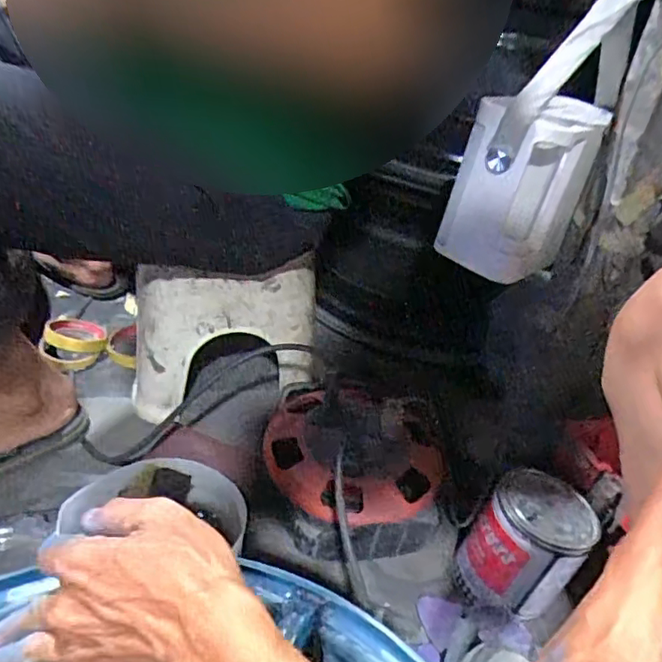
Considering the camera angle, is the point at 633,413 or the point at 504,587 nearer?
the point at 633,413

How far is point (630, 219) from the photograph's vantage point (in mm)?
584

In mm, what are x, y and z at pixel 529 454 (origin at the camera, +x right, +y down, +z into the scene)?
(233, 145, 698)

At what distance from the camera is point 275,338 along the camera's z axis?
0.75 m

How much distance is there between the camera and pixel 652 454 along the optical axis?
0.42 meters

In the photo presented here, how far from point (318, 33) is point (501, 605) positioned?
0.57 metres

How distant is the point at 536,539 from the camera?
0.57m

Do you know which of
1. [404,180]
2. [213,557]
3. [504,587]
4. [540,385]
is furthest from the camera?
[404,180]

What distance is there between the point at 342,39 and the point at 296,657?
1.548 ft

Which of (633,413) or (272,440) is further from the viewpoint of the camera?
(272,440)

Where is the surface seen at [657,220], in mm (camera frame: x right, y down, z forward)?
(330, -112, 601)

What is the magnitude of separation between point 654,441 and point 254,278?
44.0 cm

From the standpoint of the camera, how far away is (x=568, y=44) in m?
0.54

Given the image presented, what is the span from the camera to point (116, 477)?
0.58 metres

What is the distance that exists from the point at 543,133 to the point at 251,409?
1.618ft

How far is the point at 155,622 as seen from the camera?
10.79 inches

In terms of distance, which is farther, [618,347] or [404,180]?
[404,180]

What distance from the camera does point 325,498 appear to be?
2.024 ft

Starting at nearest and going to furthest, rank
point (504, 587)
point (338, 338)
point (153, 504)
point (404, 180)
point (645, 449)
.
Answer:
point (153, 504), point (645, 449), point (504, 587), point (404, 180), point (338, 338)

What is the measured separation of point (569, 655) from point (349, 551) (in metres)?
0.34

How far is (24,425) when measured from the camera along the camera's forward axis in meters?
0.67

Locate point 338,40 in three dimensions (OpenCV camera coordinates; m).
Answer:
(0.006, -0.250, 0.510)

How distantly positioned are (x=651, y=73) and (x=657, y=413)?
30.2cm
